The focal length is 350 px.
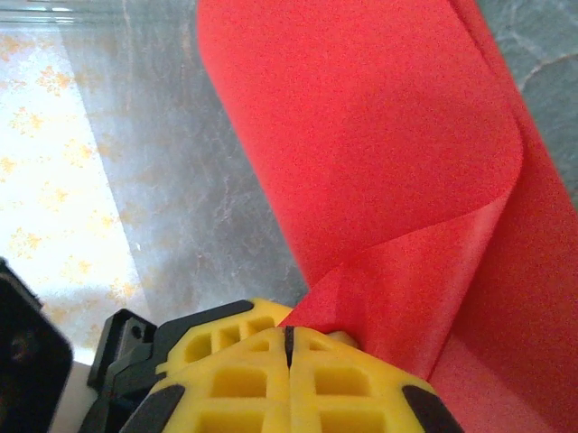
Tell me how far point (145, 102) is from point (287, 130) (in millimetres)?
195

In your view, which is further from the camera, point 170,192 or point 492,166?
point 170,192

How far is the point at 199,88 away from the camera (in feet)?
0.59

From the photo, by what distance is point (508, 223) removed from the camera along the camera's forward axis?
0.07 meters

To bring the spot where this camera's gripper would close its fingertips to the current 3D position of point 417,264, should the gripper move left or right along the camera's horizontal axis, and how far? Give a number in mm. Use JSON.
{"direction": "right", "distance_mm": 30}

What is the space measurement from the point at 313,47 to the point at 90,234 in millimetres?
692

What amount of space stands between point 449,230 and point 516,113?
0.03 metres

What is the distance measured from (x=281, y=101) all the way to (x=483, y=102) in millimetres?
70

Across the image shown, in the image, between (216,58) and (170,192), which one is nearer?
(216,58)

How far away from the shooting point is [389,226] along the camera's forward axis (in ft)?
0.32

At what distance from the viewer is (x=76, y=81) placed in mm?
646

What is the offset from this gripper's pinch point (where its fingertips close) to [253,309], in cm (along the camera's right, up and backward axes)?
(-1.5, -0.2, -4.2)

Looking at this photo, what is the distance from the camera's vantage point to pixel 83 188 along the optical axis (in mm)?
664

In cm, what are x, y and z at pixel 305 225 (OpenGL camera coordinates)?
(0.5, -0.5, -13.1)

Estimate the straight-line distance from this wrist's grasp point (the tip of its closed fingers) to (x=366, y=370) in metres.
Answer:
0.03

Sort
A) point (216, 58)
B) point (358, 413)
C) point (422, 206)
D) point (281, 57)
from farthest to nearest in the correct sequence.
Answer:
point (216, 58) > point (281, 57) > point (422, 206) > point (358, 413)

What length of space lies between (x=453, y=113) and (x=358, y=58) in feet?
0.10

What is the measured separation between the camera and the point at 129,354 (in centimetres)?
13.6

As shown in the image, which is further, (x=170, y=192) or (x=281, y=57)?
(x=170, y=192)

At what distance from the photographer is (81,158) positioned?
665mm

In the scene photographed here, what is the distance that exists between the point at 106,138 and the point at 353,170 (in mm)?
511

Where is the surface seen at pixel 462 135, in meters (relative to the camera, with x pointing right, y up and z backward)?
(0.035, 0.016, -0.072)

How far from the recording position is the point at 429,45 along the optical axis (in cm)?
7.3

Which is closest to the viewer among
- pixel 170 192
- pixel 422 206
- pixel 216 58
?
pixel 422 206

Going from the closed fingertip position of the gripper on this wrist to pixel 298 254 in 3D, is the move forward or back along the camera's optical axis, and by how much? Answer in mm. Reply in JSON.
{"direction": "forward", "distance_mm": 48}

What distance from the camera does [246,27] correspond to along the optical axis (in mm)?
127

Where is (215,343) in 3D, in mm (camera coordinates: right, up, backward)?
(-28, -47, -129)
